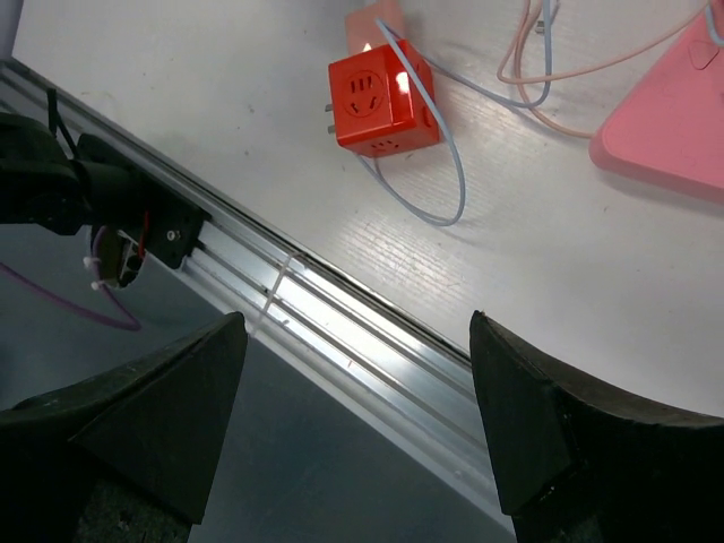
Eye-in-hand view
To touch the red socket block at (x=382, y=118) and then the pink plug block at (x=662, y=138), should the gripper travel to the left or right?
right

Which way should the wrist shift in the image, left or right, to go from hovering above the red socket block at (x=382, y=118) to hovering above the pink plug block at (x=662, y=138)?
right

